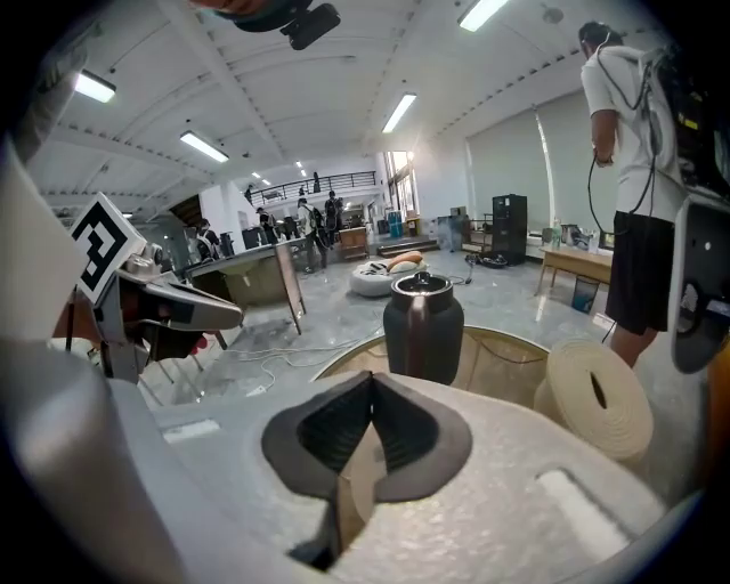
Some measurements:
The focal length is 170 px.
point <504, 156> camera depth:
89 inches
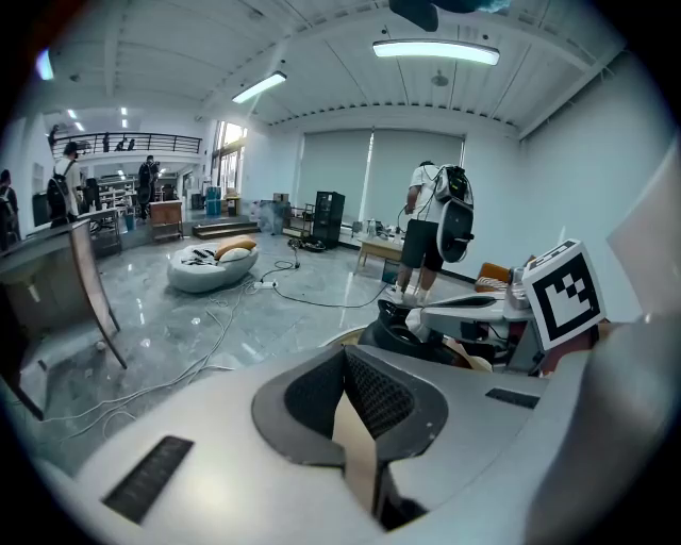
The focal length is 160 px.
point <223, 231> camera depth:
118 inches
